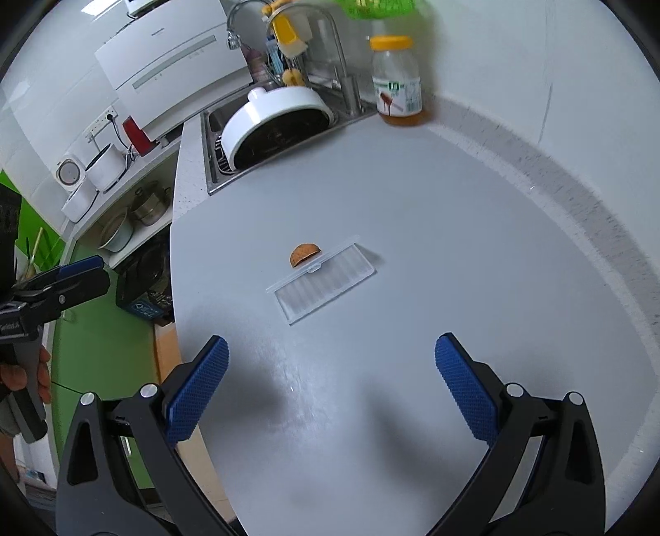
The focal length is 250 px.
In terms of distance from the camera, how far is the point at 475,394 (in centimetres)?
7.0

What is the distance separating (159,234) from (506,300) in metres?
1.636

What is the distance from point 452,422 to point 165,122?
130.9cm

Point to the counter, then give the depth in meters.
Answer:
(454, 206), 0.288 meters

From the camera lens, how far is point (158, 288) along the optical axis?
111.6cm

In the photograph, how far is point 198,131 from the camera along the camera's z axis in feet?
2.285

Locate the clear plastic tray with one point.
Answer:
(326, 280)

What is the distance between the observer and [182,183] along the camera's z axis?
502 millimetres

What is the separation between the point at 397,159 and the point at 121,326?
4.975 ft

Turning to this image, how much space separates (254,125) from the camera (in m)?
0.348

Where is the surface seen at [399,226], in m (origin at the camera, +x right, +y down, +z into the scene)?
(0.083, -0.048, 0.291)

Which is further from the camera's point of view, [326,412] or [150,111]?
[150,111]

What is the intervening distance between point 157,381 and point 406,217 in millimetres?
1549

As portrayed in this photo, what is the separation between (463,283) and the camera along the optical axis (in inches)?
9.25

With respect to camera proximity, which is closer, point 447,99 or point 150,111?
point 447,99

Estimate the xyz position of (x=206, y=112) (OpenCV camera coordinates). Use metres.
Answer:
(-0.530, -0.663, 0.845)

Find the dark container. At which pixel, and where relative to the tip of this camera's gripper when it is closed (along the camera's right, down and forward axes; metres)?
(144, 289), offset (-0.955, 0.077, 0.926)

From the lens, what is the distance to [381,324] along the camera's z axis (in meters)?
0.236

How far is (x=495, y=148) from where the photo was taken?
311mm

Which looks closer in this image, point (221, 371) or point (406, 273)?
point (221, 371)
